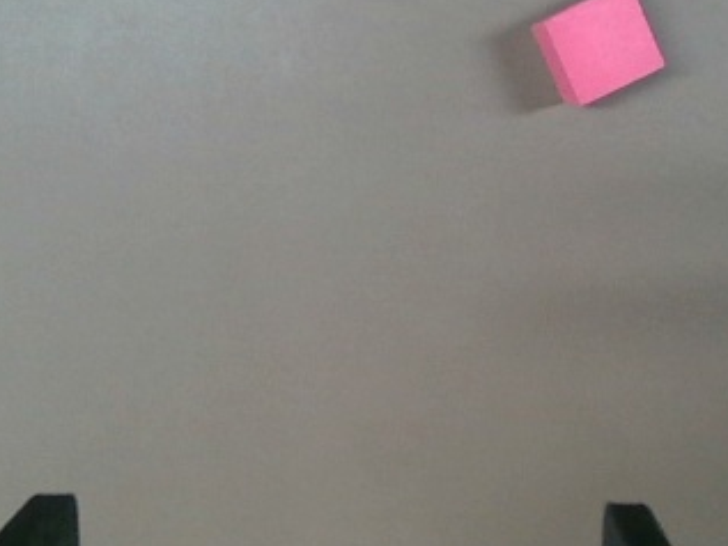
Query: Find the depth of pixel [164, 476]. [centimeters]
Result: 69.3 centimeters
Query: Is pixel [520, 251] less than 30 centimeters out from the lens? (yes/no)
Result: no
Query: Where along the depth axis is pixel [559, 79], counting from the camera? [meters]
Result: 0.583 meters
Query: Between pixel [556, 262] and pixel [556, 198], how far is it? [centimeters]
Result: 4.7 centimeters
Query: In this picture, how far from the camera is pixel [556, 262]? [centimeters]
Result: 63.9 centimeters
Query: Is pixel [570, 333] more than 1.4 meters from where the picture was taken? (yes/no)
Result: no
